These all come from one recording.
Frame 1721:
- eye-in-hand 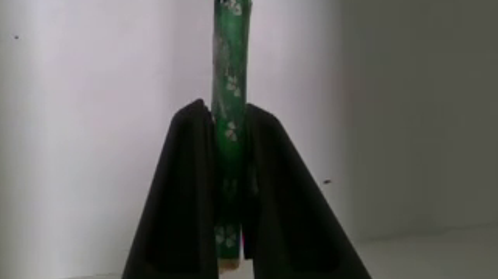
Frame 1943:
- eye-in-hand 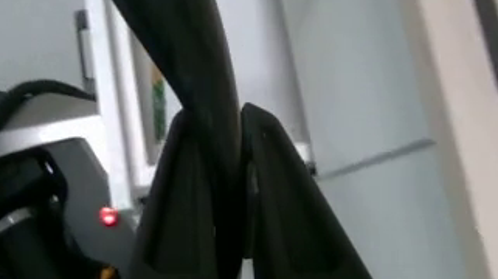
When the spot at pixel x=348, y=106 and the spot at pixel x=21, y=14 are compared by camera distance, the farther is the spot at pixel x=21, y=14.
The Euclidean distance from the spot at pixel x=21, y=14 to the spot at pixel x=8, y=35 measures 5 centimetres.
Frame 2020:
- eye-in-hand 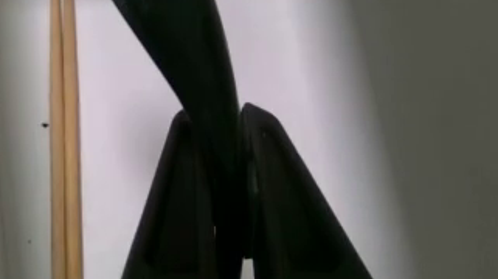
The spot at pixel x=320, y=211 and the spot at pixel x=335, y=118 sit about 15 centimetres from each other.
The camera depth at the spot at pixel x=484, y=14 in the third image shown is 25 centimetres.
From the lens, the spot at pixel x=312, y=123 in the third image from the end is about 24 centimetres away.
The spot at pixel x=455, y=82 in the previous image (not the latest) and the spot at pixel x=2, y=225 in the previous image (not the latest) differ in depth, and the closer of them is the spot at pixel x=455, y=82 in the previous image (not the latest).
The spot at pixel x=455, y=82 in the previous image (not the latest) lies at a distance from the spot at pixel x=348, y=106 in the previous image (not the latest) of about 13 centimetres.
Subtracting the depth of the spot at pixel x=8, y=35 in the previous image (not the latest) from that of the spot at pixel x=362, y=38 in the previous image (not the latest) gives -65 centimetres.
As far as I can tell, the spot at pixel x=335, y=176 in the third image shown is 23 centimetres from the camera.
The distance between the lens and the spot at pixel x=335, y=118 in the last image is 24 centimetres.
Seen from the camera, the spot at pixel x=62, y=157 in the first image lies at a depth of 23 centimetres.
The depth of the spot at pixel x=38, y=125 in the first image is 23 centimetres.
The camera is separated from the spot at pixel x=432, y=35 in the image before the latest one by 23 centimetres.
